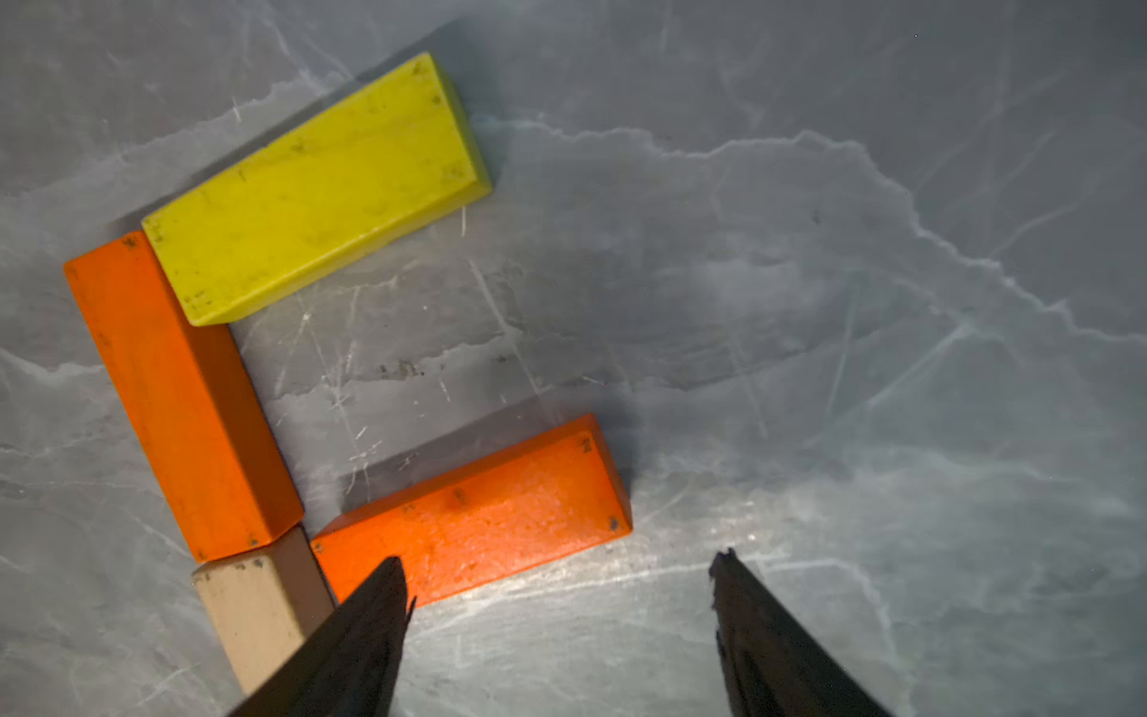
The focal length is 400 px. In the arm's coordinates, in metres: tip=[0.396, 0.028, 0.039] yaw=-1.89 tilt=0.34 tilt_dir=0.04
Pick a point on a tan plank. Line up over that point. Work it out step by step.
Tan plank: pixel (261, 602)
Going straight down, the gripper lands at: (570, 545)
Gap right in the image ≈ -0.095 m
Gap up in the image ≈ -0.026 m
Image right, in the arm's axes = (cos(yaw), sin(yaw)) = (cos(-1.89), sin(-1.89)) = (-0.314, -0.949)
Image up, in the arm's axes = (-sin(yaw), cos(yaw)) = (0.949, -0.314)
Move = gap right · image right + gap up · image up = -0.095 · (-0.314, -0.949) + (-0.026) · (0.949, -0.314) = (0.005, 0.098) m
Goal = tip + move = (0.396, 0.028) + (0.005, 0.098) = (0.401, 0.126) m
Length of the move = √(0.005² + 0.098²) = 0.098 m
Lined up before the move (within 0.02 m)? 0.098 ≥ 0.02, so no
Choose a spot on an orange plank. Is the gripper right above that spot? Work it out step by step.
Orange plank: pixel (484, 503)
Going straight down, the gripper lands at: (570, 545)
Gap right in the image ≈ -0.024 m
Gap up in the image ≈ 0.010 m
Image right, in the arm's axes = (cos(yaw), sin(yaw)) = (cos(-1.89), sin(-1.89)) = (-0.314, -0.949)
Image up, in the arm's axes = (-sin(yaw), cos(yaw)) = (0.949, -0.314)
Move = gap right · image right + gap up · image up = -0.024 · (-0.314, -0.949) + 0.010 · (0.949, -0.314) = (0.017, 0.020) m
Goal = tip + move = (0.396, 0.028) + (0.017, 0.020) = (0.413, 0.048) m
Length of the move = √(0.017² + 0.020²) = 0.026 m
Lined up (within 0.02 m)? 0.026 ≥ 0.02, so no
